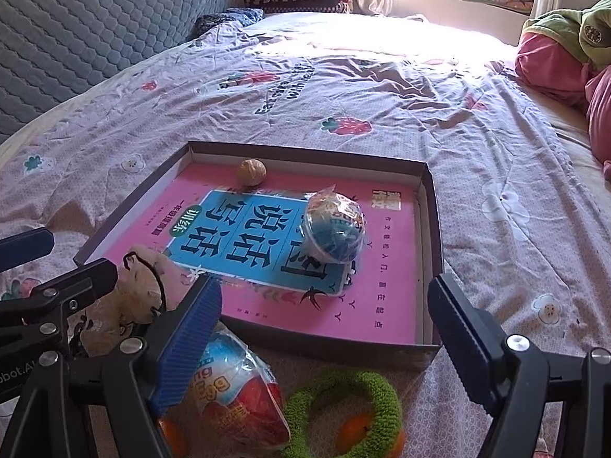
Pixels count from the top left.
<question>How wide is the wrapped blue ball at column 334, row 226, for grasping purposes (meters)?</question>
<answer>0.049</answer>
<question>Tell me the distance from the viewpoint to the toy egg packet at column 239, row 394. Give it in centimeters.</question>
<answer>13.5</answer>
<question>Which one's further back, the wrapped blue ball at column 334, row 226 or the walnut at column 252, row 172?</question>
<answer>walnut</answer>
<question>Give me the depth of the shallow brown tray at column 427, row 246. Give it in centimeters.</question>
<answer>27.2</answer>
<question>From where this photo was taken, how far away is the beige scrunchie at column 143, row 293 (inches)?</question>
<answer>6.6</answer>
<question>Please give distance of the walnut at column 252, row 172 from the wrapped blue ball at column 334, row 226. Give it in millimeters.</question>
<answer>146</answer>
